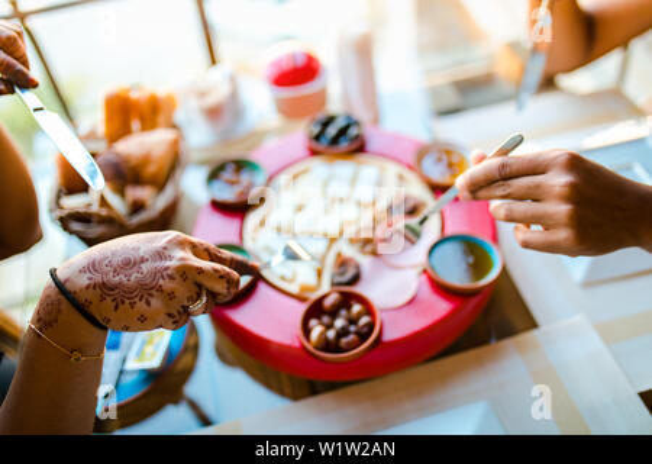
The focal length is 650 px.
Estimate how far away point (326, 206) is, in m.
0.873
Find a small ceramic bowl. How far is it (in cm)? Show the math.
Pixel: (318, 311)
Endpoints: (299, 331), (380, 321)
Span in pixels = √((380 - 299)² + (331 - 321)²) = 82 px
Real span ≈ 9.2 cm
Depth = focal length × real span / span in pixels = 650 × 9.2 / 82 = 72.9 cm
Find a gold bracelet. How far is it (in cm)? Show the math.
Pixel: (68, 353)
Endpoints: (29, 326), (100, 358)
Span in pixels = √((100 - 29)² + (358 - 326)²) = 78 px
Real span ≈ 6.9 cm
Depth = focal length × real span / span in pixels = 650 × 6.9 / 78 = 57.5 cm
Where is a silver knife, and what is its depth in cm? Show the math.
Pixel: (64, 139)
Endpoints: (16, 87), (103, 187)
Span in pixels = √((103 - 16)² + (187 - 87)²) = 133 px
Real span ≈ 11.6 cm
Depth = focal length × real span / span in pixels = 650 × 11.6 / 133 = 56.7 cm
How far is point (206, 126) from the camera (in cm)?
101.9
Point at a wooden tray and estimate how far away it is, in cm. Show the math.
Pixel: (399, 325)
Endpoints: (216, 308), (491, 290)
Span in pixels = √((491 - 216)² + (308 - 290)²) = 276 px
Real span ≈ 31.4 cm
Depth = focal length × real span / span in pixels = 650 × 31.4 / 276 = 73.9 cm
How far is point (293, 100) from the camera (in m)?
1.029
